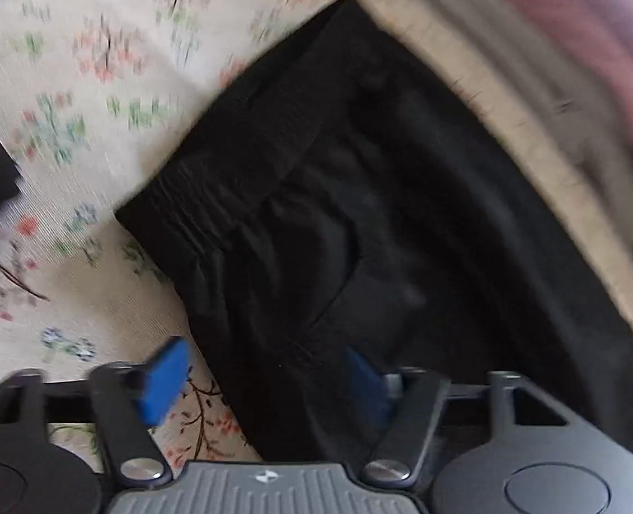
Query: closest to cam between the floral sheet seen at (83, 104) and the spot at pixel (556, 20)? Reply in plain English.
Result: The floral sheet seen at (83, 104) sits closer.
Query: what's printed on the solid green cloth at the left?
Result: the cloth at the left isn't solid green, it's whitish with a print of small flowers and branches.
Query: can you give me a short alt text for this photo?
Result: a gripper hovers over a black garment with an elastic waistband lying on flower-patterned fabric.
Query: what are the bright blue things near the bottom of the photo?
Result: the gripper's fingertips
